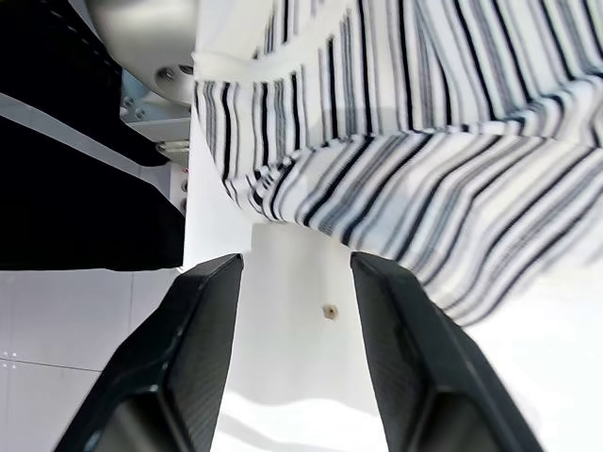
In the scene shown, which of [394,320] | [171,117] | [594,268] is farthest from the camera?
[171,117]

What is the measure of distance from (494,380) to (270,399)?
116mm

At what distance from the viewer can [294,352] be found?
5.63 inches

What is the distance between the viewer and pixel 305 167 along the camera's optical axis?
0.445ft

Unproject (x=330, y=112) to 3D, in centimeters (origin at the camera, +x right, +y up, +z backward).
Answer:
(1.5, 6.4, -14.1)

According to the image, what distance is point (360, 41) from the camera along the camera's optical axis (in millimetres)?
141

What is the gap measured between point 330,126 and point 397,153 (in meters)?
0.036

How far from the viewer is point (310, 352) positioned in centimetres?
14.1

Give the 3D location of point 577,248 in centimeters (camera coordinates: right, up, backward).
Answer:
(11.4, -0.2, -11.7)

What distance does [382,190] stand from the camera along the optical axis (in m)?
0.127

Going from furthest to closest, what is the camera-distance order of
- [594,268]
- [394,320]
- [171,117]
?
1. [171,117]
2. [594,268]
3. [394,320]

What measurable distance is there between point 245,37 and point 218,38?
1.4 cm

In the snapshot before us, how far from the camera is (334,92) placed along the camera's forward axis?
0.464 feet

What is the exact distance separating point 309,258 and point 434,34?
4.79 inches

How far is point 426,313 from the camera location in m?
0.061

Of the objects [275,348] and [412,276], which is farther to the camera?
[275,348]

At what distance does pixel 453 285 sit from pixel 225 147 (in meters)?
0.126

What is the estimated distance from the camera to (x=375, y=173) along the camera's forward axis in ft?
0.420

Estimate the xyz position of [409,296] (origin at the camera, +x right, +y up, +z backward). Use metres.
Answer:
(0.025, -0.012, -0.065)

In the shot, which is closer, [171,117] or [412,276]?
[412,276]

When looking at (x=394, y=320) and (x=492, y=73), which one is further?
(x=492, y=73)

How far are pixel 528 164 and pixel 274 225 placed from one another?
0.116m

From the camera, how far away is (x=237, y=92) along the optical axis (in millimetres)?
149
